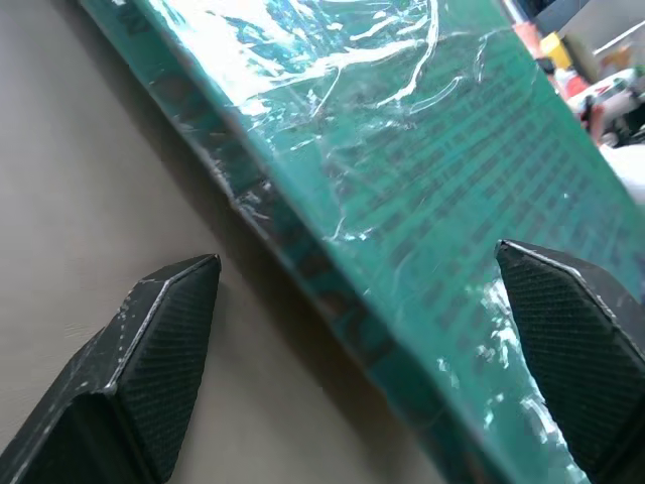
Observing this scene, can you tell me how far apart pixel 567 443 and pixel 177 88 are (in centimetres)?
10.9

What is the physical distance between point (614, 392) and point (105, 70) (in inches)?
5.47

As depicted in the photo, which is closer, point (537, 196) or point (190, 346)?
point (190, 346)

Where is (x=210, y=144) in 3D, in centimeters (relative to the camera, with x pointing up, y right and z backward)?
(2.3, -2.6, -9.3)

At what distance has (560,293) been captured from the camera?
75mm

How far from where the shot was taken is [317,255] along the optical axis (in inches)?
3.49

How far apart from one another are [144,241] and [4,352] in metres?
0.04

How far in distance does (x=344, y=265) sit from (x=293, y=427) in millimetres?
45

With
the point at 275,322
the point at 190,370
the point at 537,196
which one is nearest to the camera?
the point at 190,370

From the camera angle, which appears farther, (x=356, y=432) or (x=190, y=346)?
(x=356, y=432)

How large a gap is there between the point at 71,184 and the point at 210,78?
0.137 feet

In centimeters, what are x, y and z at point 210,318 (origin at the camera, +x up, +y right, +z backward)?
(-1.7, -2.5, -9.0)

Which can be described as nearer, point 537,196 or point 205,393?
point 205,393

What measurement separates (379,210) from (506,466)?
0.215 feet

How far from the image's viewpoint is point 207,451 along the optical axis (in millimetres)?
86

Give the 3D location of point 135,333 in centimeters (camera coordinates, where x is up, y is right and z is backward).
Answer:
(-1.5, -3.1, -6.5)

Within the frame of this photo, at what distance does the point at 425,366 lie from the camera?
88mm

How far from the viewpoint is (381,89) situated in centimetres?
12.6

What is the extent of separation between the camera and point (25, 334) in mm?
76

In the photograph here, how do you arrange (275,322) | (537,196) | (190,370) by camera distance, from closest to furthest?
(190,370)
(275,322)
(537,196)

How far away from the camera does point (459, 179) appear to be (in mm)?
131

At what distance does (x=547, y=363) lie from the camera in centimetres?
7.9

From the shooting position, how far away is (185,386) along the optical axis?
7.8 centimetres
